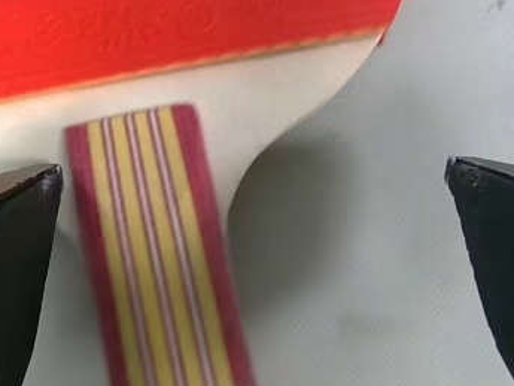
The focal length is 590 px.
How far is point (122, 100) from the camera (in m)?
0.105
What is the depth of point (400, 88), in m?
0.132
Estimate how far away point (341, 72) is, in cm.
10.8
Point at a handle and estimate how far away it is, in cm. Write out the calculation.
Position in the image: (164, 282)
Endpoints: (98, 303), (229, 274)
Apparent size = sqrt((229 - 98)**2 + (303 - 274)**2) = 134 px
True size ~ 2.5 cm
Distance = focal length * true size / apparent size = 590 * 2.5 / 134 = 11.0 cm
